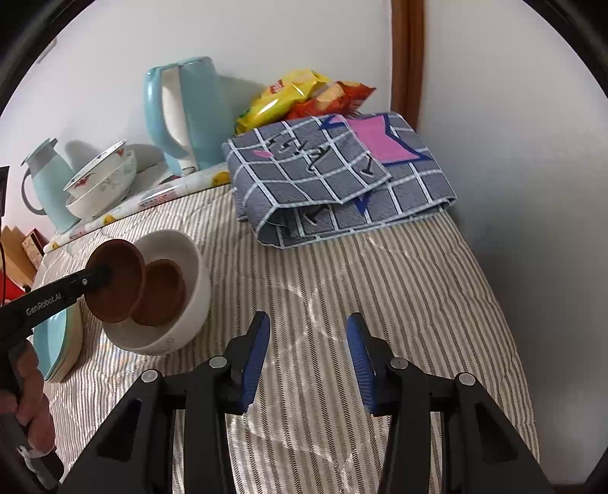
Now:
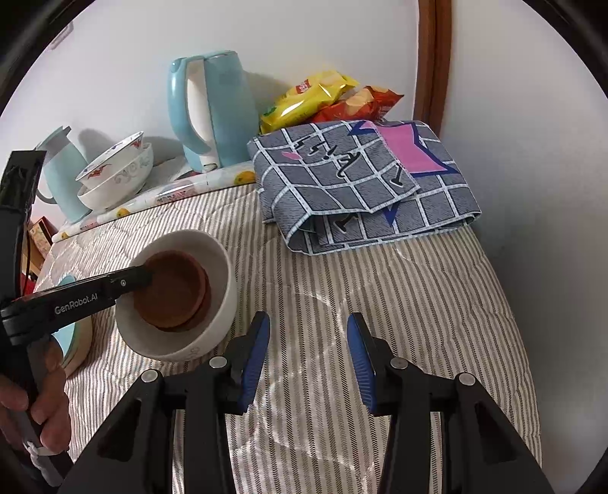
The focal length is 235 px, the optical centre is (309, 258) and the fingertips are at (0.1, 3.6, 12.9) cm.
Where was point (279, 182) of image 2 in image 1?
[249, 179]
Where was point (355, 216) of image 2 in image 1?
[325, 208]
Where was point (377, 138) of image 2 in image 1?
[347, 131]
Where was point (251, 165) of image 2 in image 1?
[225, 166]
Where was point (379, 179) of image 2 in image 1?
[349, 171]
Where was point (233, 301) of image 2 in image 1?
[206, 295]
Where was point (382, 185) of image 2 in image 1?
[353, 176]
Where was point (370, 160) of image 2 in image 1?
[340, 152]
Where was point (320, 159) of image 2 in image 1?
[290, 155]
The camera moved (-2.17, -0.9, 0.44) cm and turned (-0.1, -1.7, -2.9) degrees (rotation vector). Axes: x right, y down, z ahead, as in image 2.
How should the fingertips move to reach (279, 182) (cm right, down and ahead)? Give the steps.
Same point in image 1: (249, 179)
Lens distortion: too large to triangulate
Estimated depth ≈ 22.7 cm
Right of the camera ≈ -3.0 cm
Down from the camera ≈ -7.7 cm
Offset = (right, down, depth) - fingertips = (-3.0, -7.7, 22.7) - (0.1, 3.6, 12.9) = (-3.1, -11.3, 9.8) cm
Between the fingers? no
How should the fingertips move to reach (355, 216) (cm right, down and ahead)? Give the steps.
Same point in image 1: (325, 208)
Lens distortion: small
Without the rotation = (325, 208) rotated by (0.1, 1.7, 2.9) degrees = (335, 208)
Shift in x = 335 - 355 = -20 px
Pixels from centre = 335 - 309 = 26 px
Depth = (focal length * move right - pixels from centre * move ahead) / shift = (235 * (-2.17) - 26 * 0.44) / (-20) = (-509.95 - 11.44) / (-20) = -521.39 / (-20) = 26.1 cm
Right of the camera ≈ 5.3 cm
Down from the camera ≈ -4.9 cm
Offset = (right, down, depth) - fingertips = (5.3, -4.9, 26.1) - (0.1, 3.6, 12.9) = (5.2, -8.5, 13.2) cm
Between the fingers? no
